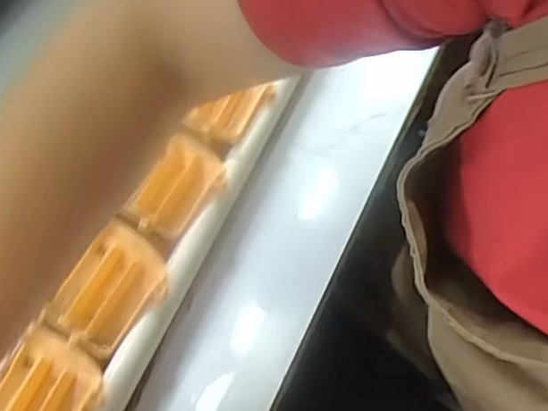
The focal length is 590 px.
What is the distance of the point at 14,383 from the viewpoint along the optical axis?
1.111ft

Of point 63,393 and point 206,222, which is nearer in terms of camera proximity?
point 63,393

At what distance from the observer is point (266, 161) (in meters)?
0.418

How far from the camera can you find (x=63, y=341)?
1.137 ft

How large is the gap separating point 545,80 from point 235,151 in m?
0.231

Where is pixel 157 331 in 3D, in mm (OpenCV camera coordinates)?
(-69, 75, 352)

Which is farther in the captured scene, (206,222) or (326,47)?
(206,222)

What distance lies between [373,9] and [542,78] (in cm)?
6.5

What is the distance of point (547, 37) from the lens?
195 mm

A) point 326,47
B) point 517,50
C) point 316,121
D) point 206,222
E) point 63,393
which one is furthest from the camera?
point 316,121

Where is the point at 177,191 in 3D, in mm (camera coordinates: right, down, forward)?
(-63, -9, 386)

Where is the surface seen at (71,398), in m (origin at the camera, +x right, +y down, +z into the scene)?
(-0.112, 0.107, 0.330)

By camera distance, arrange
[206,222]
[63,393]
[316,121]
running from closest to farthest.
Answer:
[63,393]
[206,222]
[316,121]

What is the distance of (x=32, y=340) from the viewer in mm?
346

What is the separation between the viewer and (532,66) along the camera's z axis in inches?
8.11

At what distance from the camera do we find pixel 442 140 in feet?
0.763

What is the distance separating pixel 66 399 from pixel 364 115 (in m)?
0.275

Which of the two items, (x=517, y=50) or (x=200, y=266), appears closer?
(x=517, y=50)

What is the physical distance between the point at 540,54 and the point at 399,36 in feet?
0.174

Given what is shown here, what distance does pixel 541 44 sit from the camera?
199 mm

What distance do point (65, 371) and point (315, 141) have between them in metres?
0.225

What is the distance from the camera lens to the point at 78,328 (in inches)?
13.88

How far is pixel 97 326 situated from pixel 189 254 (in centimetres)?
6.8
